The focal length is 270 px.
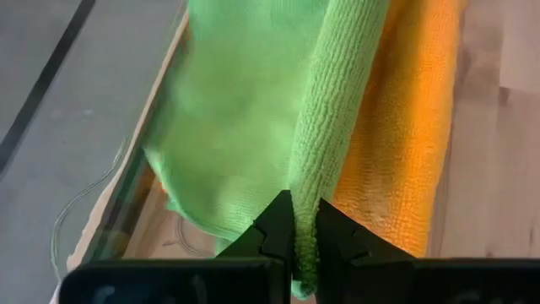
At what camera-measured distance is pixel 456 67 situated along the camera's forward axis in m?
0.248

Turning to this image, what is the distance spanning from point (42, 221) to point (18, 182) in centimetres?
21.0

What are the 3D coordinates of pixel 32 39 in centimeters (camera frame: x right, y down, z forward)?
(-116.0, -55.7, 130.8)

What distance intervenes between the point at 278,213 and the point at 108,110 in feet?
4.311

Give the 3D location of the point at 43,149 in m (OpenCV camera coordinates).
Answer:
(-0.970, -0.020, 1.144)

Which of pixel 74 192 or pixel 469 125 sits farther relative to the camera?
pixel 74 192

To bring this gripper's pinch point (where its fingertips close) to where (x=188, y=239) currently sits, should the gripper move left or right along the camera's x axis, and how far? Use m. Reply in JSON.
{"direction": "left", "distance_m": 0.078}

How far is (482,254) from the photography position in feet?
0.673

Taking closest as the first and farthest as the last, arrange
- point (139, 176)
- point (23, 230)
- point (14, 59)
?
point (139, 176)
point (23, 230)
point (14, 59)

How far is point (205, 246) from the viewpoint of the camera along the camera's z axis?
0.718 ft

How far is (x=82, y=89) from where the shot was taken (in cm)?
120.3

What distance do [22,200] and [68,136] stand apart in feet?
1.005

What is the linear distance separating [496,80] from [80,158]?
1332mm

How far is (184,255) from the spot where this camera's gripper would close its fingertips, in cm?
14.8

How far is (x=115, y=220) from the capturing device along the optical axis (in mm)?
218

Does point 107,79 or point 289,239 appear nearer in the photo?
point 289,239

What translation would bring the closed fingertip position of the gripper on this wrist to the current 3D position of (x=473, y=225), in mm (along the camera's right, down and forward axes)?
(147, 37, 101)

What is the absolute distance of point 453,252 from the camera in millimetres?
207

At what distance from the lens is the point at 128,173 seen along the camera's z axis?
22.1 centimetres

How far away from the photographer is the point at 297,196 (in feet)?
0.321

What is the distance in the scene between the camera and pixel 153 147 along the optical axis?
0.227m

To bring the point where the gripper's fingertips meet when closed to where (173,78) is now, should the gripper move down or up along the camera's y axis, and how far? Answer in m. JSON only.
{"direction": "up", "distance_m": 0.088}

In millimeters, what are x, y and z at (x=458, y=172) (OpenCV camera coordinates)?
(153, 15, 222)

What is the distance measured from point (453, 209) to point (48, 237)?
1346 millimetres

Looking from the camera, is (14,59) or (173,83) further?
(14,59)

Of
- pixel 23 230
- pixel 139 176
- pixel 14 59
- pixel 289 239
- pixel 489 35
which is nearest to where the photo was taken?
pixel 289 239

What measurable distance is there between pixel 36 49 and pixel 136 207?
1.571m
